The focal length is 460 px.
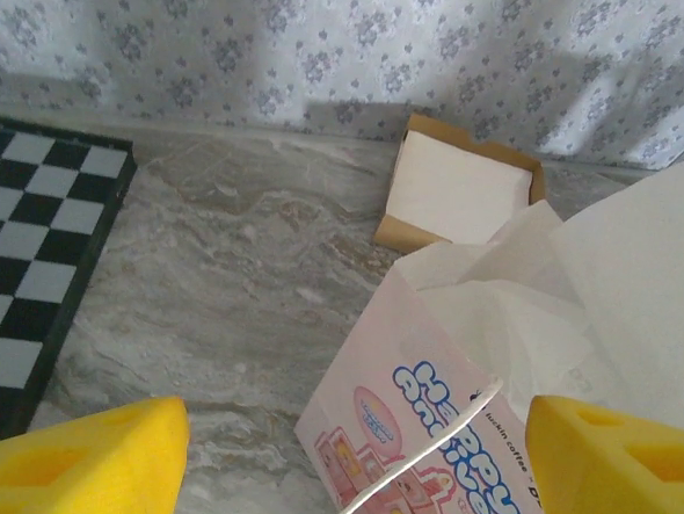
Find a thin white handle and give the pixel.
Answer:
(420, 454)

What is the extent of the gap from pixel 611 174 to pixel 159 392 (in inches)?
31.50

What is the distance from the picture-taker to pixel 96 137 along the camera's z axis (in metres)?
0.54

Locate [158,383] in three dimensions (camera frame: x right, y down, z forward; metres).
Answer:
(-0.177, 0.122, 0.440)

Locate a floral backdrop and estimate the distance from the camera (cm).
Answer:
(321, 42), 58.0 cm

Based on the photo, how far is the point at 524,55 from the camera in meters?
0.62

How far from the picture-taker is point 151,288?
1.613 feet

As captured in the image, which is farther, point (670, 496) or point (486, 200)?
point (486, 200)

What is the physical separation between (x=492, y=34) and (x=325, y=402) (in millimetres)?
523

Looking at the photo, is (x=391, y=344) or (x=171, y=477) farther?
(x=391, y=344)

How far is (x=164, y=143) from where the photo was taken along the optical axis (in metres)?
0.61

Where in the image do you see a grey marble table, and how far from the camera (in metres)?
[240, 262], 0.533 metres

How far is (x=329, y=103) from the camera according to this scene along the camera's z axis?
662mm

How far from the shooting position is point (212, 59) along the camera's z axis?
1.921 feet

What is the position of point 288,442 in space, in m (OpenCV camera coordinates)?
(-0.051, 0.177, 0.436)

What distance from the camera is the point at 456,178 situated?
2.156ft

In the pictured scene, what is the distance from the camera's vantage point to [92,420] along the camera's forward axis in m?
0.08

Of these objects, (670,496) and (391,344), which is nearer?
(670,496)

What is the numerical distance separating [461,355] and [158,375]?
0.35 m

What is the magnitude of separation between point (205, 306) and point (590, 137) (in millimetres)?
692
